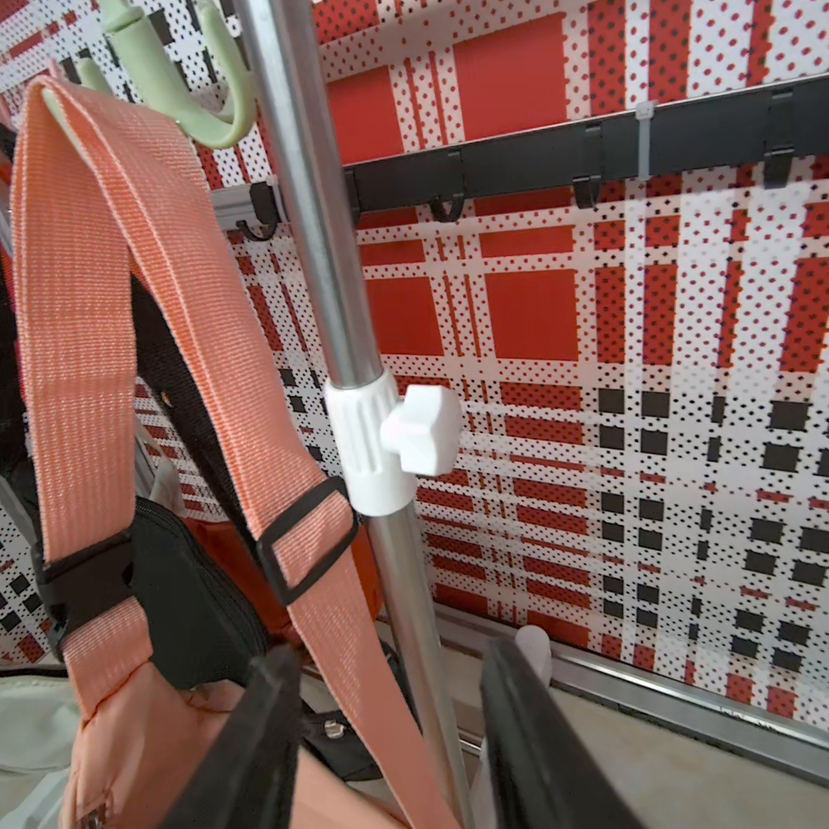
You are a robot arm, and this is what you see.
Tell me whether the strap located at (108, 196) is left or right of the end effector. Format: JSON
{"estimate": "left"}

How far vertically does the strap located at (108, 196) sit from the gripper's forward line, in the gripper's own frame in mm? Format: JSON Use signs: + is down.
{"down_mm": -71}

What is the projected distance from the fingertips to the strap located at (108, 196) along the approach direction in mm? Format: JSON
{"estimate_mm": 105}

